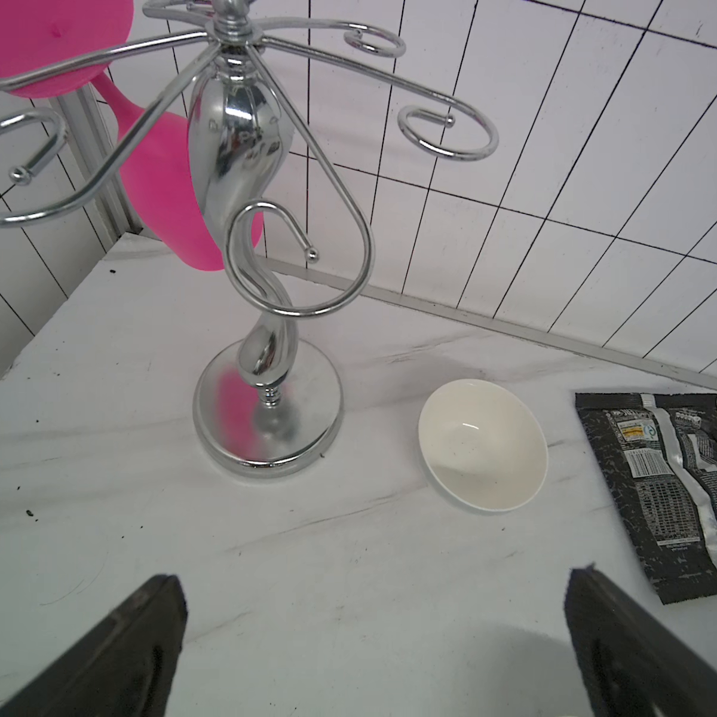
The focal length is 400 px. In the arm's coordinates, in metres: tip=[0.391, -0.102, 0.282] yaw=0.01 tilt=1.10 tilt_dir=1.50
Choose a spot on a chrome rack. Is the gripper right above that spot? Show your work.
Chrome rack: pixel (248, 156)
Going straight down, the gripper lands at: (308, 644)
Error right in the image ≈ -0.057 m
Error up in the image ≈ 0.178 m
Image right, in the arm's axes = (cos(yaw), sin(yaw)) = (cos(0.01), sin(0.01)) = (1.000, 0.010)
Image up, in the arm's axes = (-sin(yaw), cos(yaw)) = (-0.010, 1.000)
Move = error right × image right + error up × image up = -0.057 × (1.000, 0.010) + 0.178 × (-0.010, 1.000) = (-0.059, 0.177) m
Target = tip + move = (0.391, -0.102) + (-0.059, 0.177) = (0.332, 0.075) m
Distance to move = √((-0.059)² + 0.177²) = 0.187 m
Lined up (within 0.02 m)? 0.187 ≥ 0.02, so no
